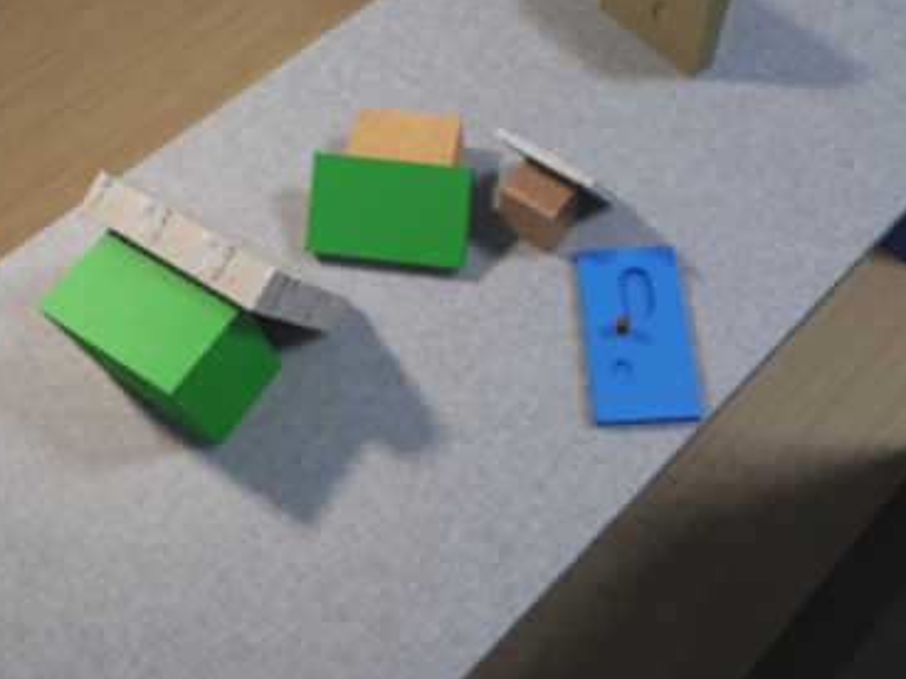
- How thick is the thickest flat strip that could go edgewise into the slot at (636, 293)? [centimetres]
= 2.8
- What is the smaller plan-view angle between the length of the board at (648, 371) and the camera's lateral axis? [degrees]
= 88
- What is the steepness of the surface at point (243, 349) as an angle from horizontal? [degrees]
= 90
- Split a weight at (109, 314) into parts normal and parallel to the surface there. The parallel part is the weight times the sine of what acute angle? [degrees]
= 0
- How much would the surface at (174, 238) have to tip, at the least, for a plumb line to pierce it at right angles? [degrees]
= 22
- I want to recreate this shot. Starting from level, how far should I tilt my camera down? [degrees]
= 65
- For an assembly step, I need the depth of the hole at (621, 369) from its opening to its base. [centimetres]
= 0.5
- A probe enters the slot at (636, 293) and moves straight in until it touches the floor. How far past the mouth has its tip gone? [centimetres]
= 0.7
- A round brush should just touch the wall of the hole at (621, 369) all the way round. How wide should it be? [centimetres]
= 1.7
